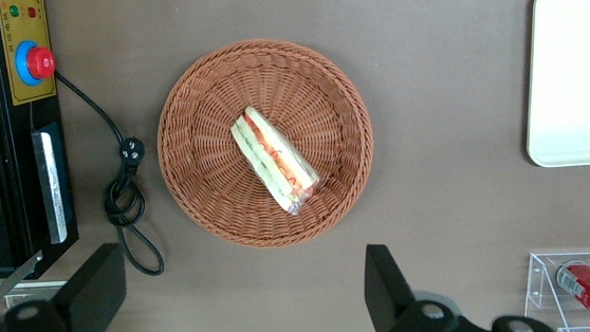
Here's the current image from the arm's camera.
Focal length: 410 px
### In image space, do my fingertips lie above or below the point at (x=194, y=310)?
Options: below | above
above

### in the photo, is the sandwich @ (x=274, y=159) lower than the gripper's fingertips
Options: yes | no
no

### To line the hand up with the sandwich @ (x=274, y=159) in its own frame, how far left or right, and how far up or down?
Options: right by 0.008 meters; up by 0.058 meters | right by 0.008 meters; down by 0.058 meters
right by 0.008 meters; down by 0.058 meters

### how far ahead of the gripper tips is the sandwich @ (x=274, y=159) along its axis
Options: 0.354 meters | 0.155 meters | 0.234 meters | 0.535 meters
0.354 meters

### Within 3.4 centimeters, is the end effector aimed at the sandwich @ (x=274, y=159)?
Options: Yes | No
No

